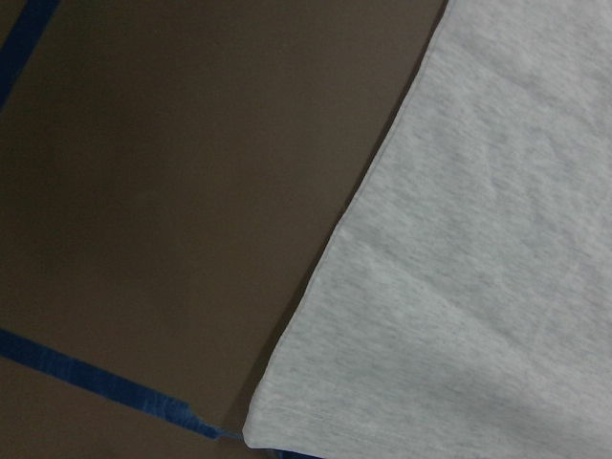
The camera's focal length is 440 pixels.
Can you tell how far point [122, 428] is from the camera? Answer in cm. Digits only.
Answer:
18.6
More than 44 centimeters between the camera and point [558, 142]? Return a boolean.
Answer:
false
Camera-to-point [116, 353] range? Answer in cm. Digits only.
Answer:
18.4
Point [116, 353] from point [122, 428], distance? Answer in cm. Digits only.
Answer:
3.2
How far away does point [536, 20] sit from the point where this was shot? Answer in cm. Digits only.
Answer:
21.0
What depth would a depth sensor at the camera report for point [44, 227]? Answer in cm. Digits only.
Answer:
17.7
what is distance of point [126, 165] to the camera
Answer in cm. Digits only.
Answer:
18.1
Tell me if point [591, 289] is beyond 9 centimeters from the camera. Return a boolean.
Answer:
true
